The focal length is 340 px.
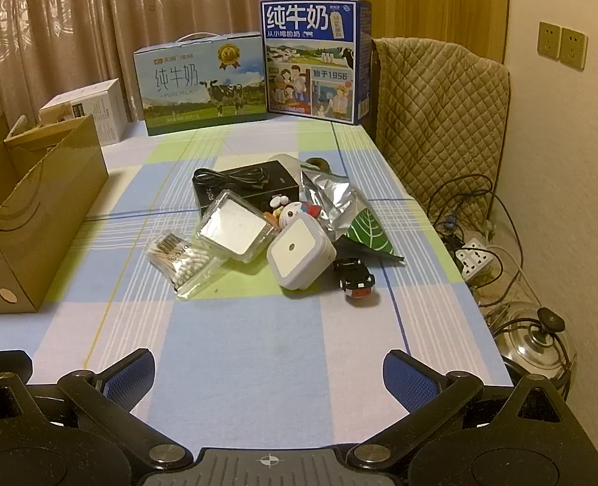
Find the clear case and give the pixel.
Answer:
(233, 227)

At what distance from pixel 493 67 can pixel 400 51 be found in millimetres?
291

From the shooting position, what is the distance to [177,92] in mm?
679

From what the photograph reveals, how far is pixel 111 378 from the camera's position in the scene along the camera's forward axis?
0.272 feet

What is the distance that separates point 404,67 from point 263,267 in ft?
2.18

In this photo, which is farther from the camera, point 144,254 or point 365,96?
point 365,96

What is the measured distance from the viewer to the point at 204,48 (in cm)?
63.2

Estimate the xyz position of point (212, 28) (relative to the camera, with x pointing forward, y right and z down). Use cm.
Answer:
(138.2, -38.0, -101.5)

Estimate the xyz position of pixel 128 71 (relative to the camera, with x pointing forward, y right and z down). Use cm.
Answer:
(140.1, -79.6, -84.8)

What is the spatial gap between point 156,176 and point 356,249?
37.6 cm

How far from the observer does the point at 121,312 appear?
328 mm

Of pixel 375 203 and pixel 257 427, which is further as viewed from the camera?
pixel 375 203

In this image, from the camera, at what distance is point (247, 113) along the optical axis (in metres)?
0.75

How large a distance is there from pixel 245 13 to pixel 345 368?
1602 mm

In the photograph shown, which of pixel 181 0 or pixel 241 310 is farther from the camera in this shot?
pixel 181 0

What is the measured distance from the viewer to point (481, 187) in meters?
0.94

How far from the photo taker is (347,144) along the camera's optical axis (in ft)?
2.16

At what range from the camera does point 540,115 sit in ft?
2.29
